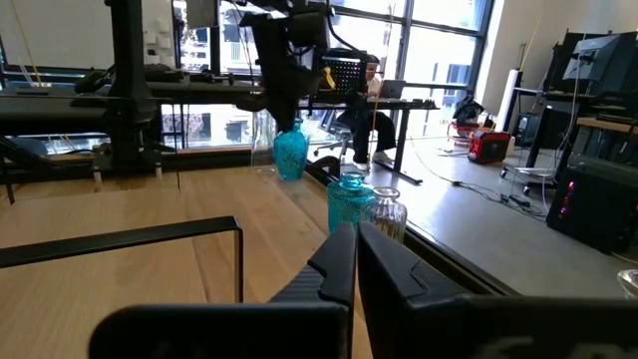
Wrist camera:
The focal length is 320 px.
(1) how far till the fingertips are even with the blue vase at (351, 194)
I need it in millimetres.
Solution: 316 mm.
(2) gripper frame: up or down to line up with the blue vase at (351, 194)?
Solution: Down.
